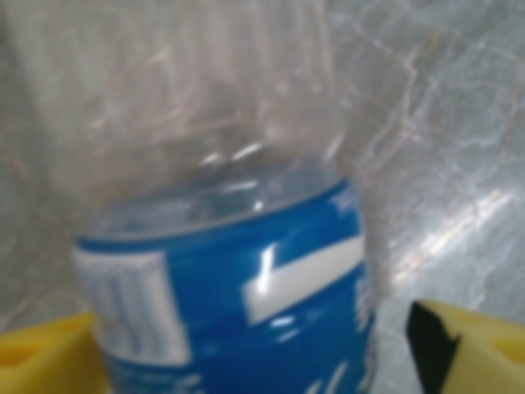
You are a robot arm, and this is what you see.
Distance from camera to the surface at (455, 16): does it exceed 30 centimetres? no
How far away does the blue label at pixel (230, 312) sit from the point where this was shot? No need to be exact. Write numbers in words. seven centimetres
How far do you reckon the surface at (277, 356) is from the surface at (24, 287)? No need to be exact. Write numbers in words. ten centimetres
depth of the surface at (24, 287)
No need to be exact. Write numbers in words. eleven centimetres
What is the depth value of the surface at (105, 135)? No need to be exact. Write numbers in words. eleven centimetres
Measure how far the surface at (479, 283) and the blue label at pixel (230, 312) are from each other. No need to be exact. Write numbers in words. ten centimetres
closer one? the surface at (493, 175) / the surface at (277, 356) the surface at (277, 356)
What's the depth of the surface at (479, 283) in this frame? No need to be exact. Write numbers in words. twelve centimetres
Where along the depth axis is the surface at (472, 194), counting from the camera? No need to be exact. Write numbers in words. eleven centimetres
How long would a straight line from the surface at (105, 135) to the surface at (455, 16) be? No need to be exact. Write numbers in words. twelve centimetres
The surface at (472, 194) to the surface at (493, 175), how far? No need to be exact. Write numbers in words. one centimetre
